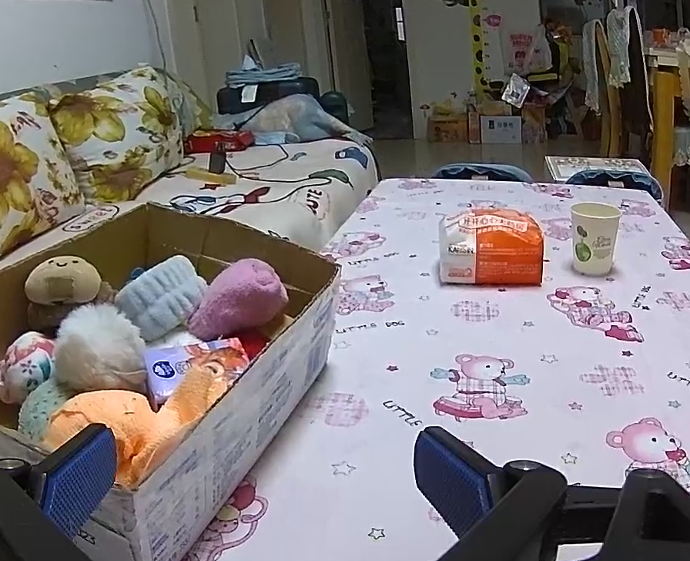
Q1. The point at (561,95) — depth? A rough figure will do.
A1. The camera is 358 cm from the point at (561,95).

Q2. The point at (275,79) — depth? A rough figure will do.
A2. The camera is 202 cm from the point at (275,79).

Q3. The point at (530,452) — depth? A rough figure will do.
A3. The camera is 37 cm from the point at (530,452).

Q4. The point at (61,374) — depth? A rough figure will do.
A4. The camera is 31 cm from the point at (61,374).

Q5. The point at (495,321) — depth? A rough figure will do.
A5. The camera is 55 cm from the point at (495,321).

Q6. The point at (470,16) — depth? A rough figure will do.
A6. The camera is 359 cm from the point at (470,16).

